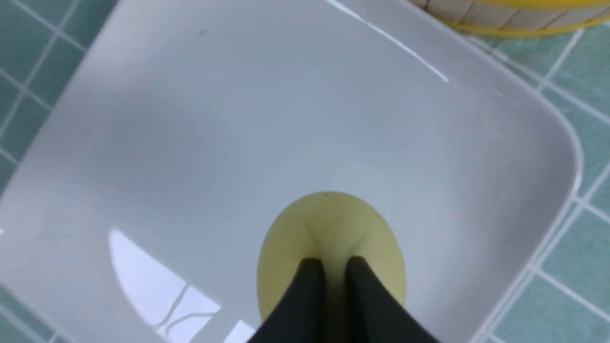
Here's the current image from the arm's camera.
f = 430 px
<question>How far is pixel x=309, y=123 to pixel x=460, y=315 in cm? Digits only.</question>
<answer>12.0</answer>
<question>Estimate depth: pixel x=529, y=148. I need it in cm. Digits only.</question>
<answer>20.1</answer>
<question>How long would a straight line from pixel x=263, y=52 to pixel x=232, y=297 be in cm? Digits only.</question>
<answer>13.6</answer>
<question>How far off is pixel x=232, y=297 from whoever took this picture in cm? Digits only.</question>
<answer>23.8</answer>
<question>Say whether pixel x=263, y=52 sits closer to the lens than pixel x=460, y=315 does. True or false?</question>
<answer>false</answer>
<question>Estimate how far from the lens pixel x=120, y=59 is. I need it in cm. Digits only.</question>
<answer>24.2</answer>
